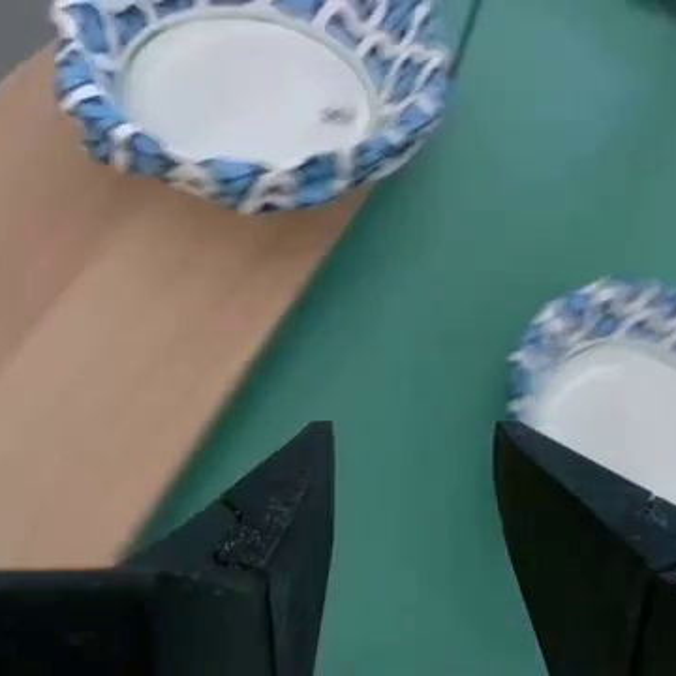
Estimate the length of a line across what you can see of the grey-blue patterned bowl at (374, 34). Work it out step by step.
Physical size: about 16.8 cm
Edge pixels: (61, 106), (442, 106)
Size in the image = 442 - 61 = 381 px
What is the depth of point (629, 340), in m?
0.34
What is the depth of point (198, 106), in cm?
29.6
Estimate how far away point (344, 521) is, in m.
0.30
